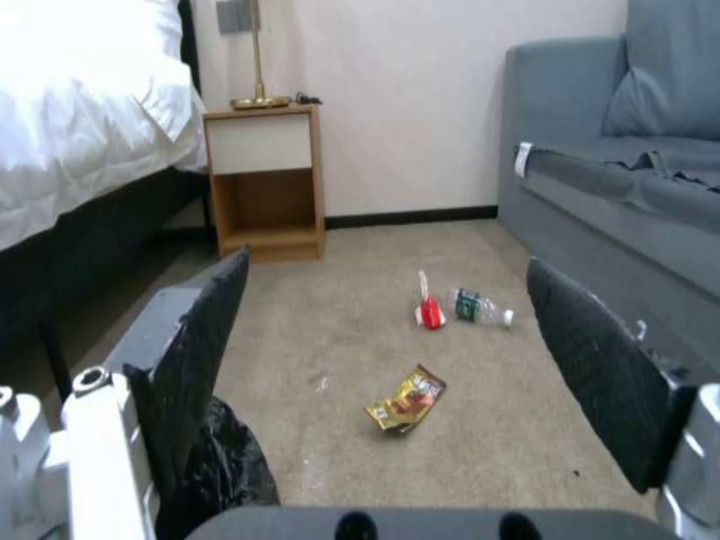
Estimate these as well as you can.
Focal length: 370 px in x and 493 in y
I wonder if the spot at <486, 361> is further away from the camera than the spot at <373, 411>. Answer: Yes.
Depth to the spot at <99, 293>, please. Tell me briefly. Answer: Around 1.30 meters.
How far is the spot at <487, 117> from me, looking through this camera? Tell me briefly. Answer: Maybe 1.67 meters.
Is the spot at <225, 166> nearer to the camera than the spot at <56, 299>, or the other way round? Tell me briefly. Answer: The spot at <56, 299> is nearer the lens.
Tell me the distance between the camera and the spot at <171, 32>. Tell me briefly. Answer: About 1.38 meters from the camera.
